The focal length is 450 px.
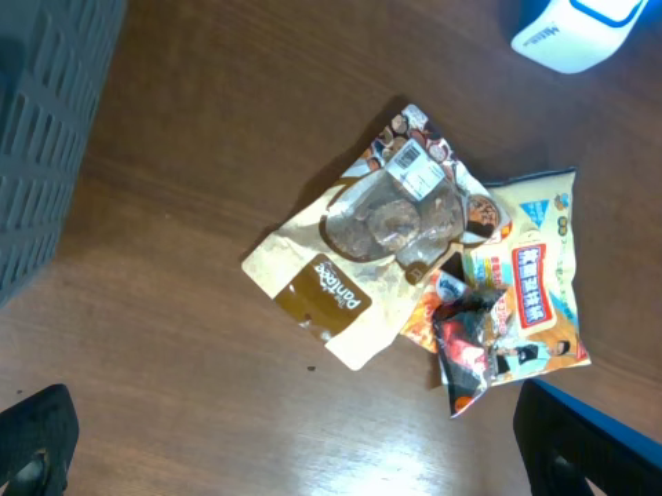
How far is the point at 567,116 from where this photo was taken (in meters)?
0.51

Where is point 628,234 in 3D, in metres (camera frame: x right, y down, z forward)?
(0.348, -0.015, 0.546)

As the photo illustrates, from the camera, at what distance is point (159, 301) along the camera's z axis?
16.00 inches

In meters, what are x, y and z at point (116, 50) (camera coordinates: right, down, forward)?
(-0.188, -0.174, 0.379)

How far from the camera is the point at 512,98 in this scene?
0.49 meters

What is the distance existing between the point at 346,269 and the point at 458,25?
0.911 ft

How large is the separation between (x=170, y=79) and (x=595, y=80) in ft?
1.50

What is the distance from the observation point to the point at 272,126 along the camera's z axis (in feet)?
1.39

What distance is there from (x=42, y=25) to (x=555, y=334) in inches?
19.91

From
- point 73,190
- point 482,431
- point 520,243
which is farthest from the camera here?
point 482,431

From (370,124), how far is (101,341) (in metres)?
0.33

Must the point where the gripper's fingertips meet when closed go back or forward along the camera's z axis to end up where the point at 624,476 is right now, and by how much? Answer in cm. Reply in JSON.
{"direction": "back", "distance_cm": 2.7}

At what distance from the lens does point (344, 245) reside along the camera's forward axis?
423 millimetres

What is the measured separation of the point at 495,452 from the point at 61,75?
1.805 feet

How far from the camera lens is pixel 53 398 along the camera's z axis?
3.26 inches

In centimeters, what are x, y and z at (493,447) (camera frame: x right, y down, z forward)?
(18.4, 22.7, 52.0)

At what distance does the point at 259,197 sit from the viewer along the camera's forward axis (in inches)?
16.70

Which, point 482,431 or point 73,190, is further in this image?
point 482,431

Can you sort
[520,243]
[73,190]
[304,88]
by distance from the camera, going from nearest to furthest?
[73,190] → [304,88] → [520,243]

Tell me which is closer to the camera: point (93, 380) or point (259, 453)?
point (93, 380)

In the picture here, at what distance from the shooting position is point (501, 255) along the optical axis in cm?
46.6

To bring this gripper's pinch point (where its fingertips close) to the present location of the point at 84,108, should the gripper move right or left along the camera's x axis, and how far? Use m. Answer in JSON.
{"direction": "left", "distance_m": 0.167}

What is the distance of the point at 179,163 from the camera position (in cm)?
40.2

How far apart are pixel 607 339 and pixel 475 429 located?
19.5 centimetres

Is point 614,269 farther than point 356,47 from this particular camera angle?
Yes

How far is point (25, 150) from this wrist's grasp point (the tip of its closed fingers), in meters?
0.19

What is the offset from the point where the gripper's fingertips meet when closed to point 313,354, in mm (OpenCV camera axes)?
(-10, 74, 358)
